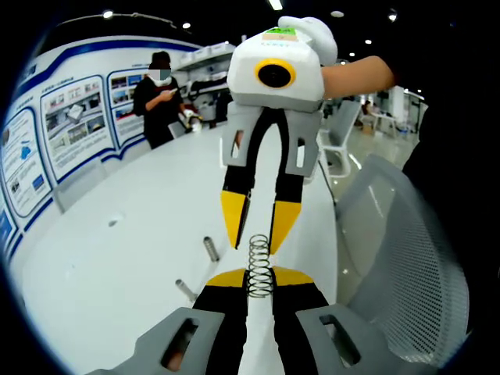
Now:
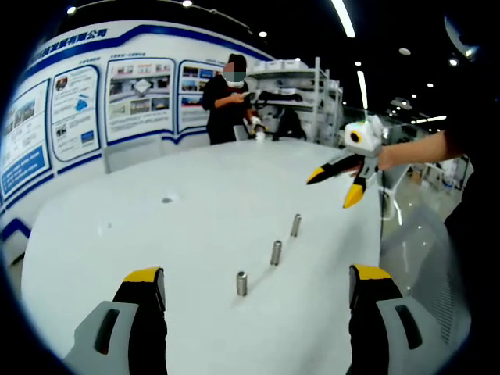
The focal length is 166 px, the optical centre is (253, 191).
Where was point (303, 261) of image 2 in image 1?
[246, 249]
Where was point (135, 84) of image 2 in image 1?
[68, 112]
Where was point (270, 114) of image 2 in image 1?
[205, 102]
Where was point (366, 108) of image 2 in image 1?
hidden
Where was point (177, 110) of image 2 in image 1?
[114, 125]
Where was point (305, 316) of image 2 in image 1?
[260, 309]
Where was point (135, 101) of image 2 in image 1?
[72, 130]
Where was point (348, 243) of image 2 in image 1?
hidden
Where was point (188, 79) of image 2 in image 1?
[118, 90]
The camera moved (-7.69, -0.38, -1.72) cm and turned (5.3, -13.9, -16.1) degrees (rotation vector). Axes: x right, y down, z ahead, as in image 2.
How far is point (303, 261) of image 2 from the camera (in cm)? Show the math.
Same point in image 1: (246, 249)
Lens distortion: too large to triangulate
Depth ≈ 30.2 cm
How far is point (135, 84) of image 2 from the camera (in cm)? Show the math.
Same point in image 1: (68, 112)
Lens distortion: too large to triangulate
Depth ≈ 128.0 cm
